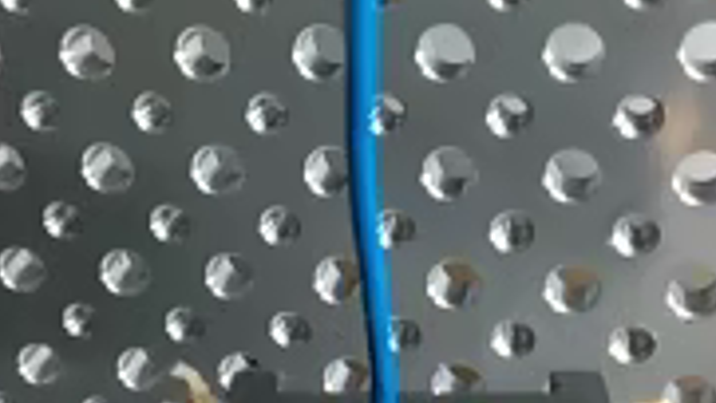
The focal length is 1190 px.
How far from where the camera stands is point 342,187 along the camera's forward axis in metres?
0.200

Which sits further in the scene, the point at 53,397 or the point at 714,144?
the point at 53,397

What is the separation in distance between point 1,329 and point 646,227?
12.1 cm

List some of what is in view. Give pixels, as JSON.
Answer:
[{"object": "blue cable", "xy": [361, 140]}]

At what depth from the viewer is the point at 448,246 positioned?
20.0 centimetres

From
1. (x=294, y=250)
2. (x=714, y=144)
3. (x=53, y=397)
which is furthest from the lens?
(x=53, y=397)

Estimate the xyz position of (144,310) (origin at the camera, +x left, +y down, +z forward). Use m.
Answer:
(0.039, 0.020, 0.218)

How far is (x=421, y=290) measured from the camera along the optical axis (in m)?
0.204

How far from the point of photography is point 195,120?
20.1 centimetres

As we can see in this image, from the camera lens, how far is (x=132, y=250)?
0.214 meters

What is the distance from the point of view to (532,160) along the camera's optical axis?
19.1 centimetres

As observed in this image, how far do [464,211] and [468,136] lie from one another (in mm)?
13

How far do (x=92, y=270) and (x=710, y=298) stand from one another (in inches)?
4.28

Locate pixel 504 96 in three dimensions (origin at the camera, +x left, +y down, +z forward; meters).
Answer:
(-0.023, -0.016, 0.188)

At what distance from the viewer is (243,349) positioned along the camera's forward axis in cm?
21.6

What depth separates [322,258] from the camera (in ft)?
0.676

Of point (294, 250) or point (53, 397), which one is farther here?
point (53, 397)

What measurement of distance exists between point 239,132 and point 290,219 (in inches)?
0.68
